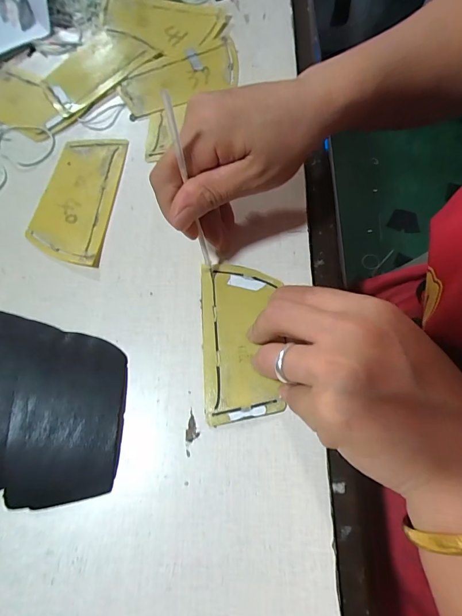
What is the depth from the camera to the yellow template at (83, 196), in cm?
29.6
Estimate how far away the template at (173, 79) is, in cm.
33.6
